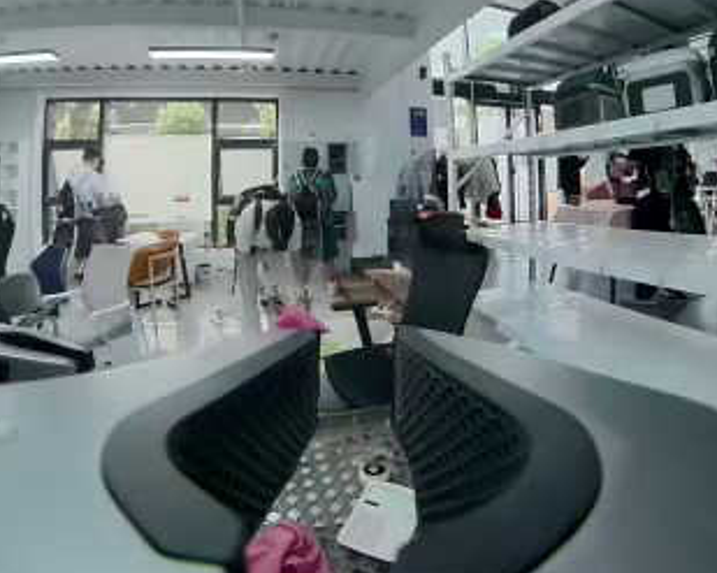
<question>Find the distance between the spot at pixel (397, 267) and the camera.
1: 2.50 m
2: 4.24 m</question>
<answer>2</answer>
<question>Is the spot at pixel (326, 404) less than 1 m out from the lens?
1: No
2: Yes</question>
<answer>1</answer>
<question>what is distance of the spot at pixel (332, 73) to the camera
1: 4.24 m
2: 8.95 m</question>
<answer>1</answer>
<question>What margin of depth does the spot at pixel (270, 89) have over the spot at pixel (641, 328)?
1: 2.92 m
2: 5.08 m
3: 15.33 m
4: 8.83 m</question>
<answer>1</answer>
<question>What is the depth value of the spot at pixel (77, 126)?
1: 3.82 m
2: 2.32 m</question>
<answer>1</answer>
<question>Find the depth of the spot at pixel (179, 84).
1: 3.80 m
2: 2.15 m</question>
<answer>1</answer>
